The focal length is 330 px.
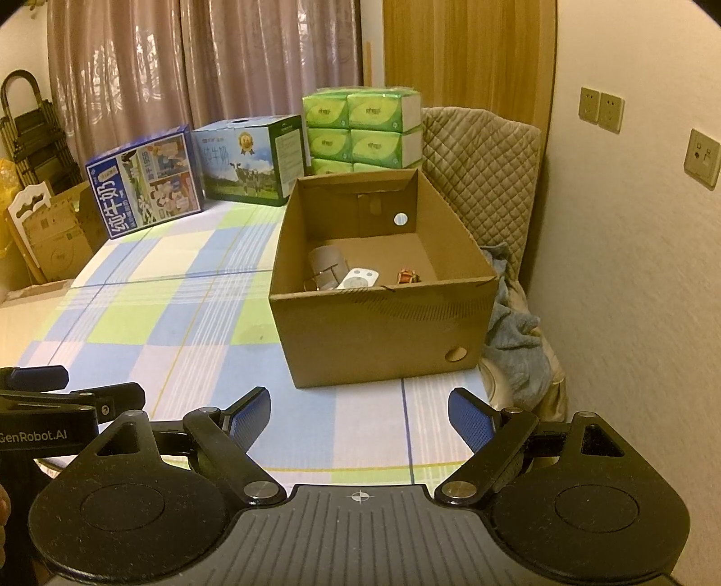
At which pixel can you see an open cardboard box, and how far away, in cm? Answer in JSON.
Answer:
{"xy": [383, 325], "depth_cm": 31.1}

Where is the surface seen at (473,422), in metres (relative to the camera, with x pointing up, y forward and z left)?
(-0.038, 0.106, -0.039)

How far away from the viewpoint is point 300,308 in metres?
0.29

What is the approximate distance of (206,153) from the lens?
0.72m

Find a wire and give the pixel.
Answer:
(327, 266)

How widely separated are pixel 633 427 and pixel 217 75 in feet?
6.69

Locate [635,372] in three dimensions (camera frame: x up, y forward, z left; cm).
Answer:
(-13.5, 56.0, -61.9)

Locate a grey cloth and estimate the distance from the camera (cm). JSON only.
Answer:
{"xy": [518, 334], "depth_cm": 77.1}

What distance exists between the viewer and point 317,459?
30.4 cm

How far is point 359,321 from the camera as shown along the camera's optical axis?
12.08 inches

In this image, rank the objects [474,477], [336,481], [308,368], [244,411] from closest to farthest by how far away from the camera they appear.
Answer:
1. [474,477]
2. [244,411]
3. [336,481]
4. [308,368]

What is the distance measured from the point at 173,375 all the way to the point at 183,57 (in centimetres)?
165.3

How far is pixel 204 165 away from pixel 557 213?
993mm

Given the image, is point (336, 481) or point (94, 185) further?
point (94, 185)

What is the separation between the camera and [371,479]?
0.29 meters

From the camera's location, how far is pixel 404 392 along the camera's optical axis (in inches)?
14.02

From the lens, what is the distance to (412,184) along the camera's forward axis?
1.798 ft

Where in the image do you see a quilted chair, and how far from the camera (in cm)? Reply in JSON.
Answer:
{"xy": [482, 180], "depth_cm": 83.0}

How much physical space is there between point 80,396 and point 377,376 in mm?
291

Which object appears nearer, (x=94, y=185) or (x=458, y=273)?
(x=458, y=273)

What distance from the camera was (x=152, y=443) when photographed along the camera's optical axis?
65mm
